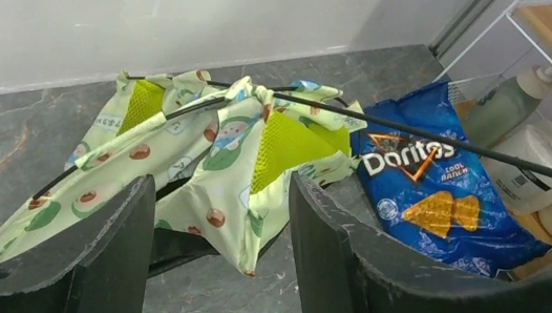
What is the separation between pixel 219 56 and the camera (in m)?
0.700

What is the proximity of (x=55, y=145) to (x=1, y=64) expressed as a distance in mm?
121

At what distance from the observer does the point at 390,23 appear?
32.95 inches

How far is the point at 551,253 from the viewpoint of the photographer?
2.353 ft

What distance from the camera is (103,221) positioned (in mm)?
100

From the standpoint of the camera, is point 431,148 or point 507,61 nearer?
point 431,148

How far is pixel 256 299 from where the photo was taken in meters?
0.539

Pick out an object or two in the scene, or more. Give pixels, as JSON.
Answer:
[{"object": "thin black pole", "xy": [510, 160]}]

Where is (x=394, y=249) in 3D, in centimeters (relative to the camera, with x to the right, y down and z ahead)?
(2.2, 1.8, 9.1)

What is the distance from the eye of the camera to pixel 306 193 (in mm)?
126

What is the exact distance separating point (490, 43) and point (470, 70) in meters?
0.064

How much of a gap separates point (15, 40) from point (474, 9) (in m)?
0.802

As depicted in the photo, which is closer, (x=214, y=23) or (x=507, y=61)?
(x=214, y=23)

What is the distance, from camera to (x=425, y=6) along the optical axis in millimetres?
837

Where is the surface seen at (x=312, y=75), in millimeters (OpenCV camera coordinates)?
(59, -140, 779)

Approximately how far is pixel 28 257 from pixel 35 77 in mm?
571

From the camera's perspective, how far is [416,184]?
0.644 meters
